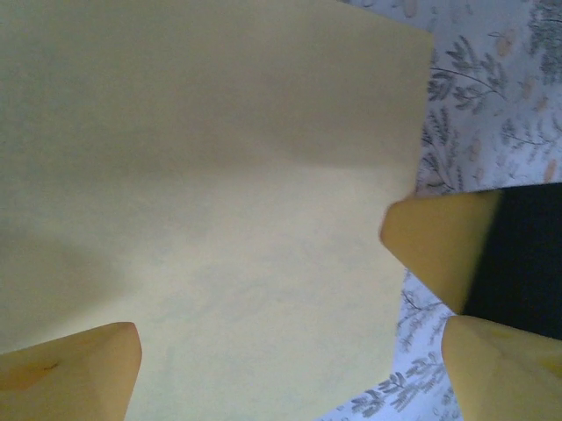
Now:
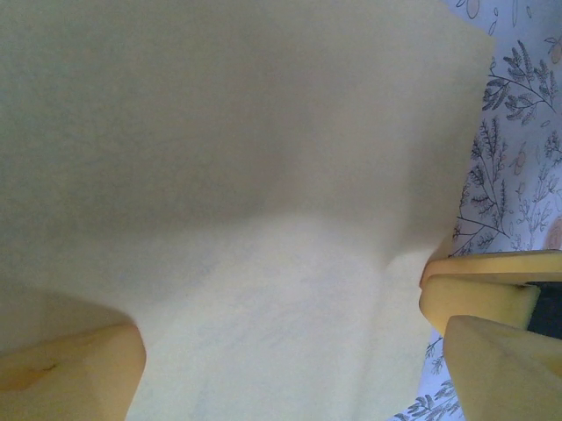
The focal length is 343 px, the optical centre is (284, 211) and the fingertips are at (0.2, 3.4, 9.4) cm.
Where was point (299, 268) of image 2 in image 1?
[258, 236]
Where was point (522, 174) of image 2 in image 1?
[478, 161]
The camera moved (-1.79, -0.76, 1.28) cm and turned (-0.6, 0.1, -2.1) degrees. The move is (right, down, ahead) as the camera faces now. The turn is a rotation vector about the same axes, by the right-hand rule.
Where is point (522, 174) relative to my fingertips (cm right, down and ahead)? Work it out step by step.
Same point in image 1: (478, 161)
Lens distortion: small
With the camera's turn undone = (478, 161) rotated by (0.6, -0.1, 2.1) degrees = (479, 165)
Disparity in x = 479 - 522 = -43 px
Pixels from centre = 479 - 284 = 195 px
Depth = (focal length * move right - pixels from centre * move ahead) / disparity = (343 * (-1.79) - 195 * 1.28) / (-43) = (-613.97 - 249.6) / (-43) = -863.57 / (-43) = 20.1 cm
Right of the camera ≈ 14.1 cm
Down from the camera ≈ -2.1 cm
Offset = (right, down, depth) - fingertips = (14.1, -2.1, 20.1) - (0.2, 3.4, 9.4) = (13.9, -5.5, 10.7) cm
Would closing now pinch that exact spot? no
